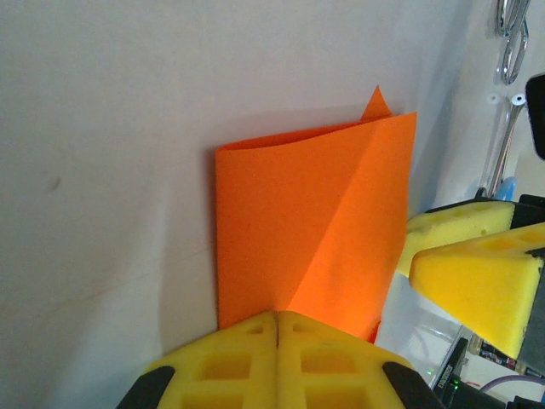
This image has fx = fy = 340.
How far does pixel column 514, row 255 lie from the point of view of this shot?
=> 10.8cm or so.
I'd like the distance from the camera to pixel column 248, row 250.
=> 7.6cm or so.
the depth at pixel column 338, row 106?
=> Close to 9.7cm.
